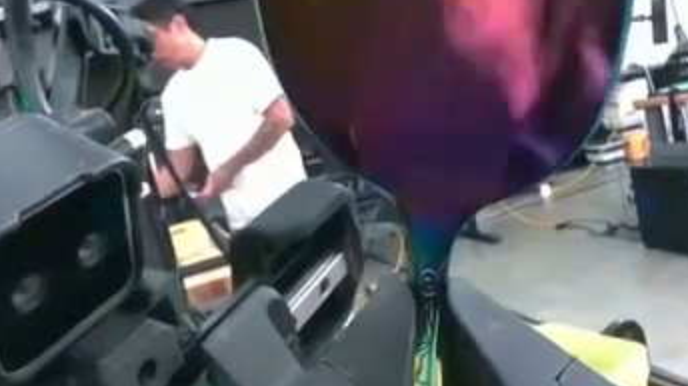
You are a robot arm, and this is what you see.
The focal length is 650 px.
Q1. By what amount is the spot at pixel column 305, row 217 deeper than the purple bowl at pixel column 441, row 27? Answer in a sentence.
A1. In this image, the spot at pixel column 305, row 217 is behind the purple bowl at pixel column 441, row 27 by roughly 120 mm.

Q2. By what amount is the spot at pixel column 655, row 331 deeper than the spot at pixel column 487, row 89? Answer in a sentence.
A2. In this image, the spot at pixel column 655, row 331 is behind the spot at pixel column 487, row 89 by roughly 2471 mm.

Q3. By what amount is the spot at pixel column 655, row 265 deeper than the spot at pixel column 323, row 9? Answer in a sentence.
A3. In this image, the spot at pixel column 655, row 265 is behind the spot at pixel column 323, row 9 by roughly 3152 mm.

Q4. By what amount is the spot at pixel column 319, row 313 deeper than the spot at pixel column 357, row 159? Answer in a sentence.
A4. In this image, the spot at pixel column 319, row 313 is behind the spot at pixel column 357, row 159 by roughly 131 mm.

